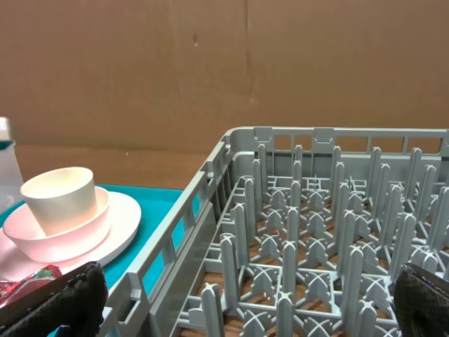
quick check: the grey dish rack at 275,256 left or right of the tool tip Right
The cup at 57,192 is how far from the camera? About 35.4 cm
How far does the arm still need to advance before the fingertips are even with the pink bowl at 52,248? About 19.7 cm
I need to center on the cup at 57,192. Shift left or right? Left
